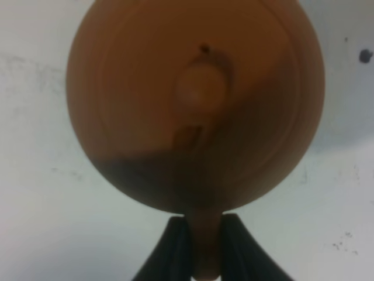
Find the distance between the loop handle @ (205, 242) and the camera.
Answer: around 110 mm
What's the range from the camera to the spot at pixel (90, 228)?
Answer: around 217 mm
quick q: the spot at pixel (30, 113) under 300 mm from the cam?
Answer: yes
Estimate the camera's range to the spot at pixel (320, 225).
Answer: around 203 mm
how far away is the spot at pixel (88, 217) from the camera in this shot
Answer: around 216 mm
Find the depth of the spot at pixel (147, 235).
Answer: around 215 mm
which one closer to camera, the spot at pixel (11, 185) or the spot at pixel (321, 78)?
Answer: the spot at pixel (321, 78)
